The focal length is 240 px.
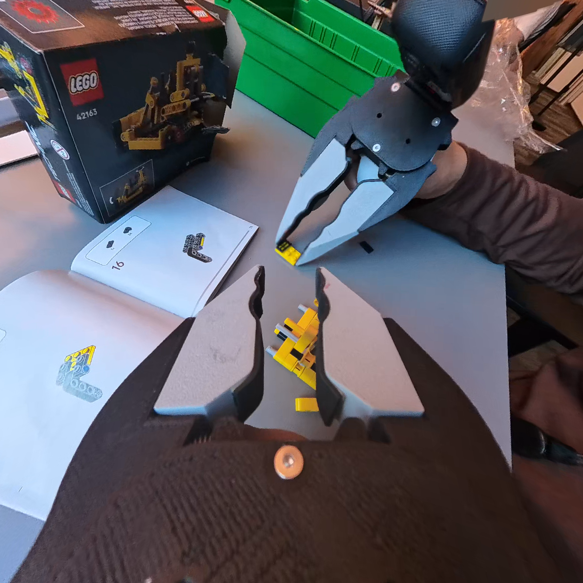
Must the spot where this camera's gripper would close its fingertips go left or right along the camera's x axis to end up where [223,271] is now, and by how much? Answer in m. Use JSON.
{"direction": "left", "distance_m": 0.057}

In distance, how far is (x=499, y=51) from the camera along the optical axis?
450mm

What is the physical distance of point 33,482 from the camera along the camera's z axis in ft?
0.39

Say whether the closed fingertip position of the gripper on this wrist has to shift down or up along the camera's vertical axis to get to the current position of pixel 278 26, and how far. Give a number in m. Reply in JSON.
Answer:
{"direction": "up", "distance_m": 0.308}

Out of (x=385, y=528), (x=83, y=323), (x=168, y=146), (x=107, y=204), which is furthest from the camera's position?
(x=168, y=146)

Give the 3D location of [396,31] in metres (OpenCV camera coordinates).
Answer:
(0.050, -0.123, 0.116)

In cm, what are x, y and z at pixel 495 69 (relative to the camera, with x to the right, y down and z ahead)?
(41.4, -45.0, 49.6)

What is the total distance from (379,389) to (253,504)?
0.04 meters

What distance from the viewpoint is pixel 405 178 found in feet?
0.63

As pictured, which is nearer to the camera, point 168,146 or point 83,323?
point 83,323

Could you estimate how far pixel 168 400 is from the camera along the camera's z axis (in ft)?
0.21

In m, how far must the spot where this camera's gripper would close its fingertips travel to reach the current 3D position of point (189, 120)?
0.18

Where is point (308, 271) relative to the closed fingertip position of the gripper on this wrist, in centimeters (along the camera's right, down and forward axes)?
(1.7, -0.5, 8.9)

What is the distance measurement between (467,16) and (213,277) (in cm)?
19.6

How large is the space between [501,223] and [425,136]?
185mm

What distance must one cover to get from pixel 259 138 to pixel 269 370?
1.023 feet

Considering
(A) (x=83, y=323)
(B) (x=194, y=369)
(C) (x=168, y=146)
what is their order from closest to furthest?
(B) (x=194, y=369) → (A) (x=83, y=323) → (C) (x=168, y=146)

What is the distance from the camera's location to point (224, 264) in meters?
0.21

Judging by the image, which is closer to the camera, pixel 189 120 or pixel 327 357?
pixel 327 357

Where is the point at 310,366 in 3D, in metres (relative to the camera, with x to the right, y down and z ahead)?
(0.014, 0.057, 0.184)

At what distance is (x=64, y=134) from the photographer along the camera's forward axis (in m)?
0.14

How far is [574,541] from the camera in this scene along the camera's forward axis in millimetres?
172

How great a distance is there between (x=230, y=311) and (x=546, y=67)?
15.142 ft

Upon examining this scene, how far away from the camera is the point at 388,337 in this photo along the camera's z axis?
8.5cm

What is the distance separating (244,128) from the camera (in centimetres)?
34.1

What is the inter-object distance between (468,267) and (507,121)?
0.46m

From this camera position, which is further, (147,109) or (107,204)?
(107,204)
